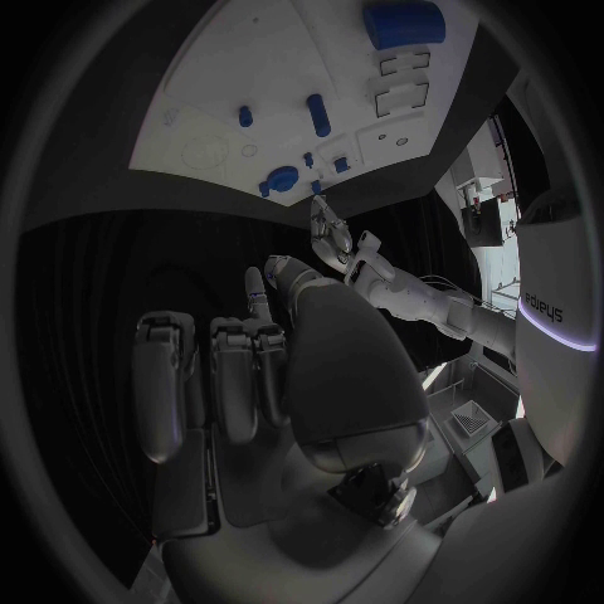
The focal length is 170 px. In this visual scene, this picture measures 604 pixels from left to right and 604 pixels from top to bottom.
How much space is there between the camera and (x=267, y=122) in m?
0.15

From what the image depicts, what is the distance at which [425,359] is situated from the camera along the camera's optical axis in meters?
1.10

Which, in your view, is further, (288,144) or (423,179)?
(423,179)

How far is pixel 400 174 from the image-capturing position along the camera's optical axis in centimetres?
37.0

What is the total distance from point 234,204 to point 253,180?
9.3cm

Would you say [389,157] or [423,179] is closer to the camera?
[389,157]

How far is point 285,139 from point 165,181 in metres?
0.18

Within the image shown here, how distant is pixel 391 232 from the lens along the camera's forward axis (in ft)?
3.15

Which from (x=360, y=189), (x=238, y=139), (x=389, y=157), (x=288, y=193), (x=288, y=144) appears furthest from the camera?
(x=360, y=189)

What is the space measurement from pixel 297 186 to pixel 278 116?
0.701 ft

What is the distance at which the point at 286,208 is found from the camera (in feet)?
1.56

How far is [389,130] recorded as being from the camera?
18.8 centimetres

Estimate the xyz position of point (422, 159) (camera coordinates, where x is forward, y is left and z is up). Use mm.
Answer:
(286, -298, 273)

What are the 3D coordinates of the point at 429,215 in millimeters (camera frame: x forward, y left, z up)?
(1013, -1021, 530)

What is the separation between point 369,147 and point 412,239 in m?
1.00

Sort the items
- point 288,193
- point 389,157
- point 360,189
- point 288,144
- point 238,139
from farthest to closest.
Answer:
point 360,189 → point 288,193 → point 389,157 → point 288,144 → point 238,139

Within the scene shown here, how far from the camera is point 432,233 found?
102.6 centimetres

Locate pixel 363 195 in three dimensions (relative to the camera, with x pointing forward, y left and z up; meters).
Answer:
(0.502, -0.219, 0.283)

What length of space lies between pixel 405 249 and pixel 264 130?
1.13 meters

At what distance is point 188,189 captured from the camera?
0.22 m

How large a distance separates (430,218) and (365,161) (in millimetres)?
1190

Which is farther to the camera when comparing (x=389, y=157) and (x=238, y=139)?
(x=389, y=157)

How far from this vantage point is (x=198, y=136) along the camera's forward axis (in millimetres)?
136
